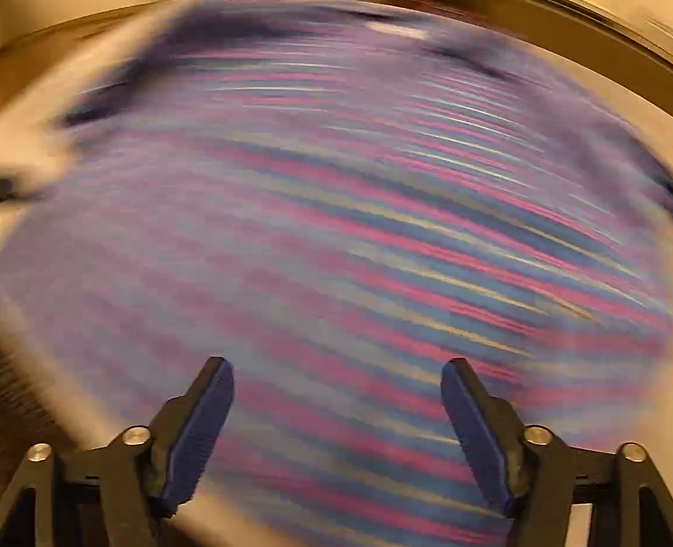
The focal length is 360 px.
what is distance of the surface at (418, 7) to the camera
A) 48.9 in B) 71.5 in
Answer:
A) 48.9 in
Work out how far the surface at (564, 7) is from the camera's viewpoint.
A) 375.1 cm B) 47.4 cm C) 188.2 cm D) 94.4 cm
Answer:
D) 94.4 cm
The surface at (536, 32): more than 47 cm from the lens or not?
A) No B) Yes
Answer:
B) Yes
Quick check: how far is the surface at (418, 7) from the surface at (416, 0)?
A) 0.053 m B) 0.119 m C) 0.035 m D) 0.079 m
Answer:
C) 0.035 m
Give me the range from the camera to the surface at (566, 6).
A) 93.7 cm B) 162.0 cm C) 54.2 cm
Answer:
A) 93.7 cm
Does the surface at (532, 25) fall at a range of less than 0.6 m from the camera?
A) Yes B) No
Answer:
B) No
